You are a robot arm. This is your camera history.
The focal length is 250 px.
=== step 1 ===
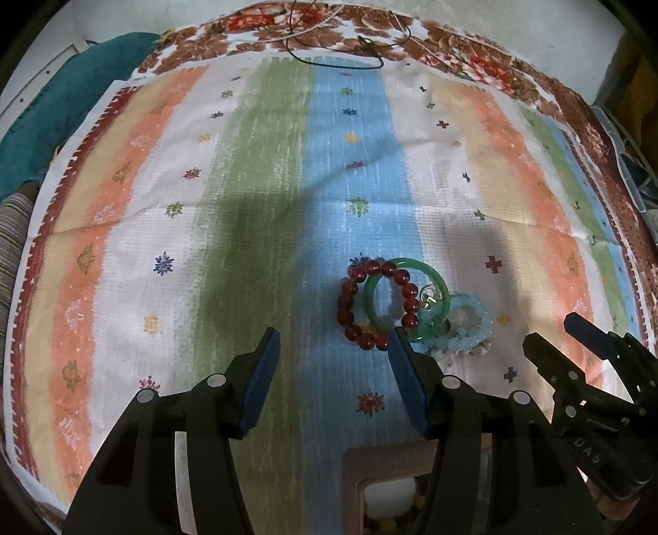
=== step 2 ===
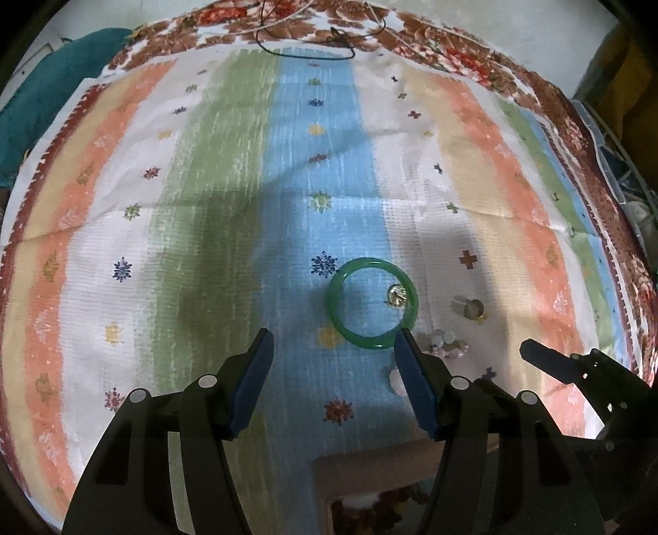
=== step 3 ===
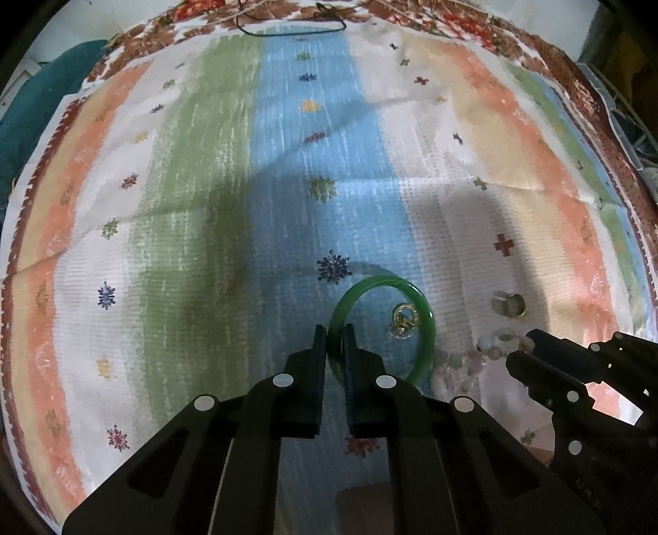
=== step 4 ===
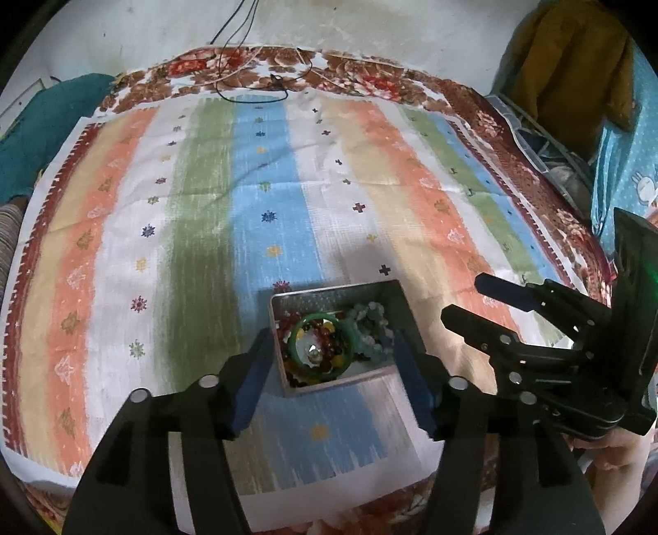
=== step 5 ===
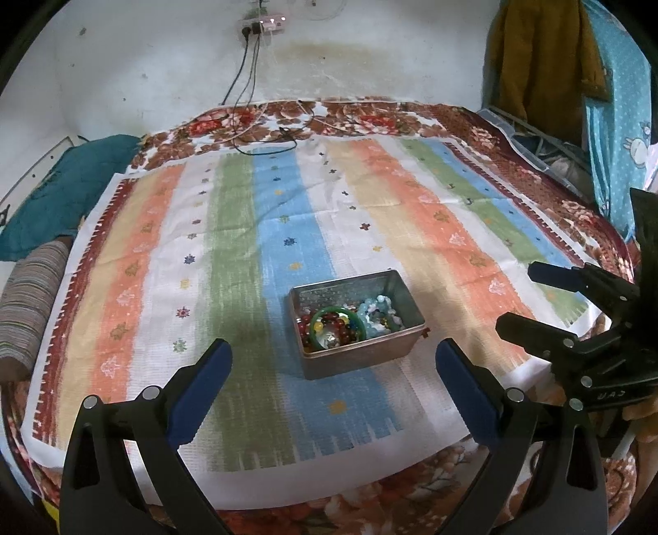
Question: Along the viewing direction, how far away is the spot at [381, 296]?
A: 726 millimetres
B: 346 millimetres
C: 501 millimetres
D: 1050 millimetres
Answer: B

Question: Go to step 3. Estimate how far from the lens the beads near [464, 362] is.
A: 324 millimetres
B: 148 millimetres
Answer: B

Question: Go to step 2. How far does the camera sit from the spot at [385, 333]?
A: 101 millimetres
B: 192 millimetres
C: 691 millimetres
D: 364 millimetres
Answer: B

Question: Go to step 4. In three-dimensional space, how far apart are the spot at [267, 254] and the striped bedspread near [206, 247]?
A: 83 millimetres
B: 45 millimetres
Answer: A

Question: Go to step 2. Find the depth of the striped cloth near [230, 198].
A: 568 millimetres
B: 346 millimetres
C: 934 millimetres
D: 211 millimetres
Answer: D

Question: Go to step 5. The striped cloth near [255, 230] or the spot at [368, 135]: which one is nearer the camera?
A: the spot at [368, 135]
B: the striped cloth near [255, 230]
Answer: B

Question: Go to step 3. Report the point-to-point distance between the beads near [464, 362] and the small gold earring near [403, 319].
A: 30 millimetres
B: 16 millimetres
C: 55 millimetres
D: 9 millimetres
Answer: C

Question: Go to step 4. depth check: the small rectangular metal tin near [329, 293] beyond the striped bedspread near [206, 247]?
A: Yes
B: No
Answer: B

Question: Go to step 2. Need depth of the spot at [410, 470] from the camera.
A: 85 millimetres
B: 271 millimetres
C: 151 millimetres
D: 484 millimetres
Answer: C

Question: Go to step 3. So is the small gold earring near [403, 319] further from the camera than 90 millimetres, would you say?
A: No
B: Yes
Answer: B

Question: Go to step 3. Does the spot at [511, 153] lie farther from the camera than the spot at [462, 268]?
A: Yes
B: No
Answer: A

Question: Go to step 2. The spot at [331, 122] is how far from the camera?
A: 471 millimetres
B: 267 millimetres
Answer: B

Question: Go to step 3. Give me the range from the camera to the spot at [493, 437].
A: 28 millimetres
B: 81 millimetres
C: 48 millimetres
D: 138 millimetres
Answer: C

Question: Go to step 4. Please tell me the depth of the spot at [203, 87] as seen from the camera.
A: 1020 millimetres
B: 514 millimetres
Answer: B

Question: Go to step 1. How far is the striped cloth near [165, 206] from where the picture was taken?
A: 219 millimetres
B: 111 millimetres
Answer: A

